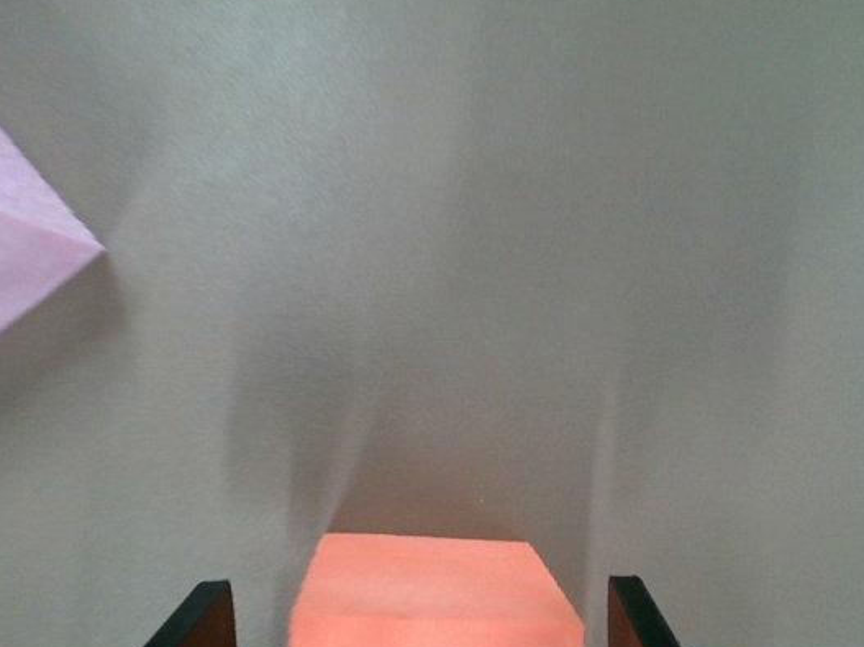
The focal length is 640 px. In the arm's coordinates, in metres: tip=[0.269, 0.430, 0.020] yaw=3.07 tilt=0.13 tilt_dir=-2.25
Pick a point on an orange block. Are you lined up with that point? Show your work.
Orange block: pixel (435, 642)
Where the gripper would land: (421, 588)
Error right in the image ≈ 0.002 m
Error up in the image ≈ 0.004 m
Image right, in the arm's axes = (cos(yaw), sin(yaw)) = (cos(3.07), sin(3.07)) = (-0.997, 0.072)
Image up, in the arm's axes = (-sin(yaw), cos(yaw)) = (-0.072, -0.997)
Move = error right × image right + error up × image up = 0.002 × (-0.997, 0.072) + 0.004 × (-0.072, -0.997) = (-0.002, -0.004) m
Goal = tip + move = (0.269, 0.430) + (-0.002, -0.004) = (0.267, 0.426) m
Length of the move = √((-0.002)² + (-0.004)²) = 0.004 m
Lined up (within 0.02 m)? 0.004 < 0.02, so yes
